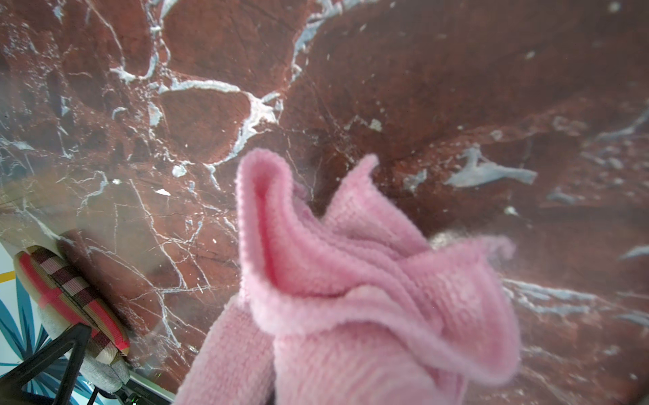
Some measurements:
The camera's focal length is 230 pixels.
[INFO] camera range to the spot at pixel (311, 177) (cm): 10.9
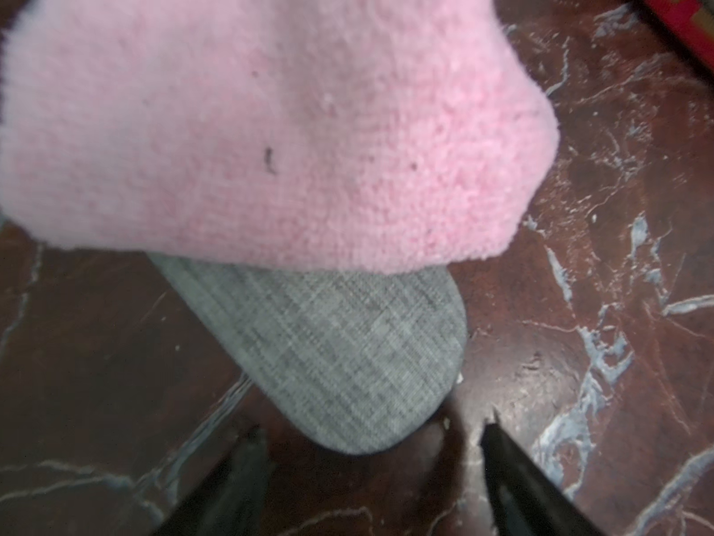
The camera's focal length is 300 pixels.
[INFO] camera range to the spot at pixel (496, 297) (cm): 11.5
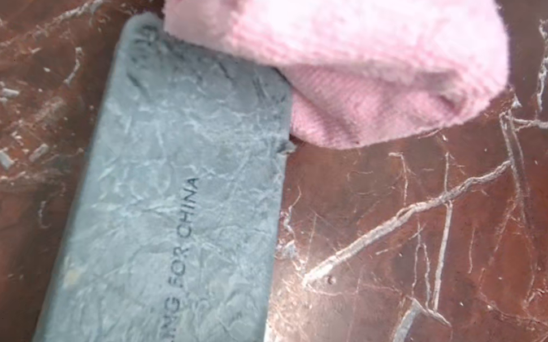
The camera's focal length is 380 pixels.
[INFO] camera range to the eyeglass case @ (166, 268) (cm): 10.6
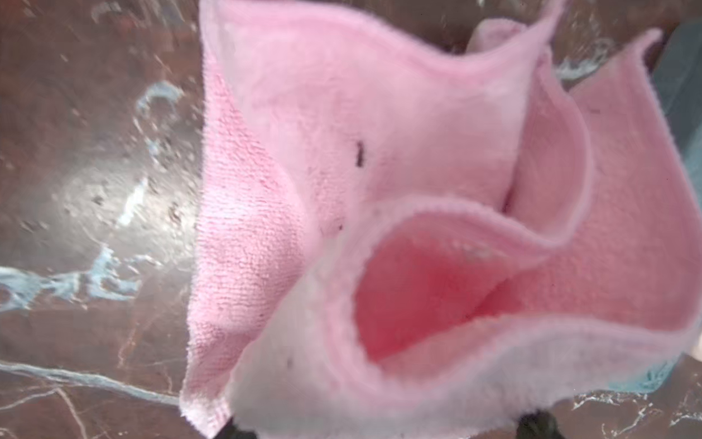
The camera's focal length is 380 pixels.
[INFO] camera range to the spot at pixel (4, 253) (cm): 15.5
